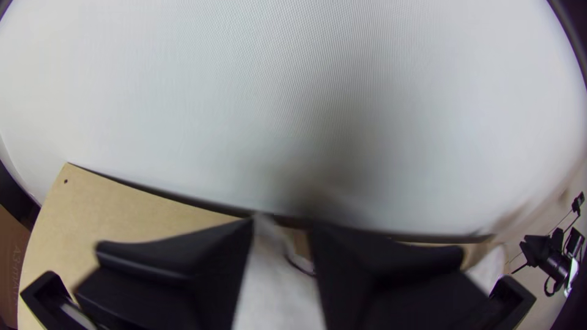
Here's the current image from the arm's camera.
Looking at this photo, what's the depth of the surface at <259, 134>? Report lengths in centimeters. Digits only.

15.4

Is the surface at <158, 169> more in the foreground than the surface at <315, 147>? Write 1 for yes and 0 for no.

0

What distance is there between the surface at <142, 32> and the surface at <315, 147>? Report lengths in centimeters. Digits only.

14.9

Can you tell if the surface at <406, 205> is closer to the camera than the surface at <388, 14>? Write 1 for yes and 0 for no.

0

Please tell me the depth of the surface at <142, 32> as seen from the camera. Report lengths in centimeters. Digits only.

8.7

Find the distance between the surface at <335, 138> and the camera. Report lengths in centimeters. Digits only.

15.5

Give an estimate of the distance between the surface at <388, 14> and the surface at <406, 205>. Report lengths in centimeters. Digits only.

23.1

